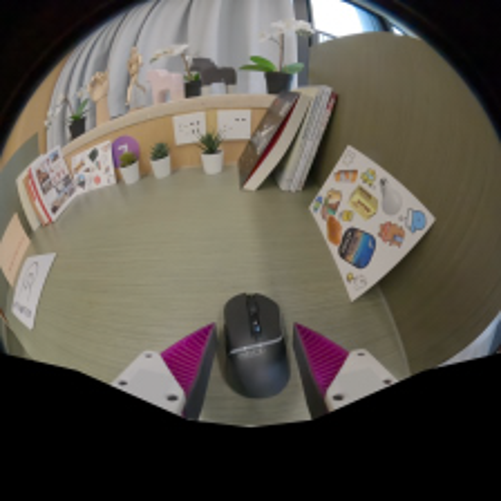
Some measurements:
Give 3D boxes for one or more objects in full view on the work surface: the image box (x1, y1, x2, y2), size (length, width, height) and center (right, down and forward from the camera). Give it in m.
1. black computer mouse: [224, 293, 291, 398], [0.098, 0.055, 0.046], [0.003, 0.088, 0.165] m

